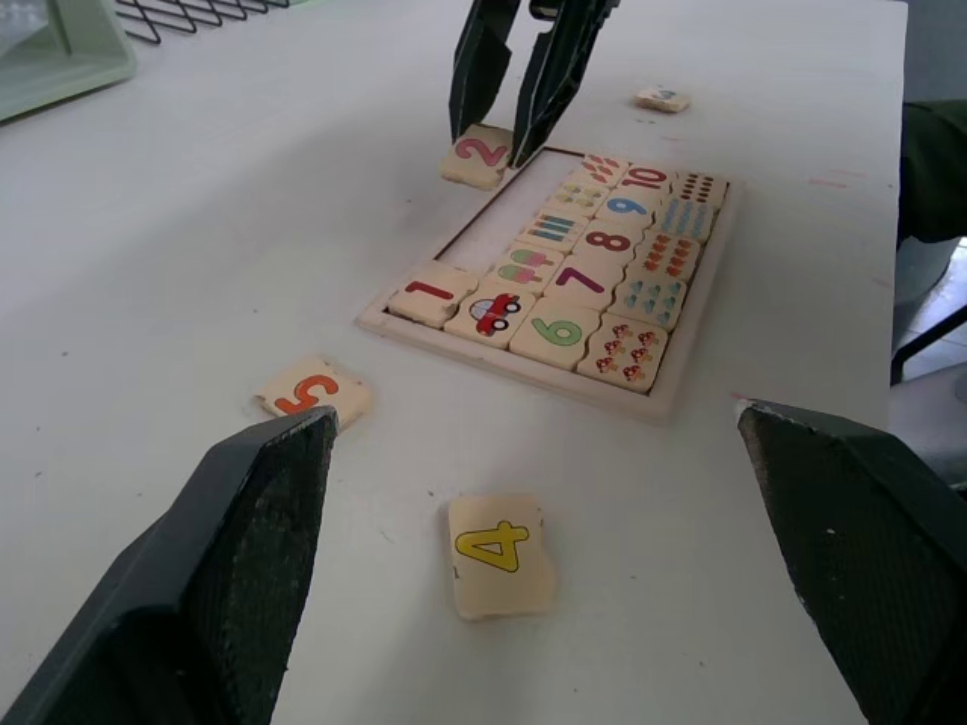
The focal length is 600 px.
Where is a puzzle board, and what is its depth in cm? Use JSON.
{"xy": [585, 252], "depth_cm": 28.0}
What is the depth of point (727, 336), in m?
0.24
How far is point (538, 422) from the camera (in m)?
0.21
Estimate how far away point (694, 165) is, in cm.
35.9
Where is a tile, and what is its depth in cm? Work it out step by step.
Location: (555, 331)
Endpoints: (525, 322), (585, 341)
Size in pixels = √((585 − 525)² + (341 − 322)²) = 63 px
True size ≈ 2.6 cm
Depth = focal length × true size ÷ size in pixels = 600 × 2.6 ÷ 63 = 24.8 cm
